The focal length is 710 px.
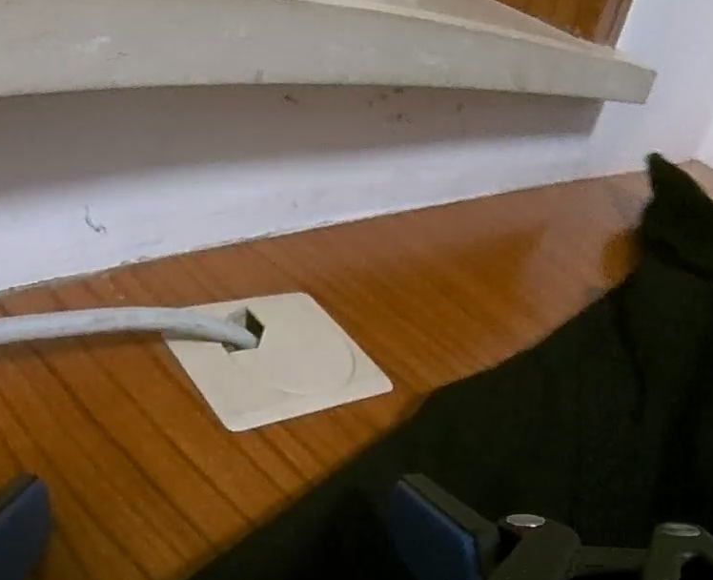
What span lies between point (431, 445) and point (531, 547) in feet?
0.360

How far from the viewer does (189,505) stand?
0.563 feet

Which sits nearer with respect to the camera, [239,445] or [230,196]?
[239,445]

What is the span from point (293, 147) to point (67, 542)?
0.589ft

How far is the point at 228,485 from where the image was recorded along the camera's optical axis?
0.598 ft

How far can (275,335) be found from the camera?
9.58 inches

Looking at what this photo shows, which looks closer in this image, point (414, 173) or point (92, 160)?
point (92, 160)

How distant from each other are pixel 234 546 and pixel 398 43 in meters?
0.161

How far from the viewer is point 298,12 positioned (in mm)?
185

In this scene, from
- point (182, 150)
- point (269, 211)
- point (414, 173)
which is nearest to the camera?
point (182, 150)

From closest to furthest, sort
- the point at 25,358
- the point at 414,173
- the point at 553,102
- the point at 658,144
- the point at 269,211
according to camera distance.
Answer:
the point at 25,358 < the point at 269,211 < the point at 414,173 < the point at 553,102 < the point at 658,144

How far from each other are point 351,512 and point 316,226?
0.172 m

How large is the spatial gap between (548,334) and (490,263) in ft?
0.178

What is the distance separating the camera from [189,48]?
16.4 cm

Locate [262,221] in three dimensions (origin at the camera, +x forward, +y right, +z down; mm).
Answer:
(292, -38, -28)

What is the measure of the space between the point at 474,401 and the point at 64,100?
155mm

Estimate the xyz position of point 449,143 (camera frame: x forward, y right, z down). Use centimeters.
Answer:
(37.3, 5.0, -7.7)

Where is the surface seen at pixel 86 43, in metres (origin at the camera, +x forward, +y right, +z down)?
(0.142, -0.057, -0.054)

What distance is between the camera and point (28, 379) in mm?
184

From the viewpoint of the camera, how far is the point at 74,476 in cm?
16.5

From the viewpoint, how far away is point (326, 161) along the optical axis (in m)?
0.301

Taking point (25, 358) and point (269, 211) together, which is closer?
point (25, 358)

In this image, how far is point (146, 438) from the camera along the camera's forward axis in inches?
7.27
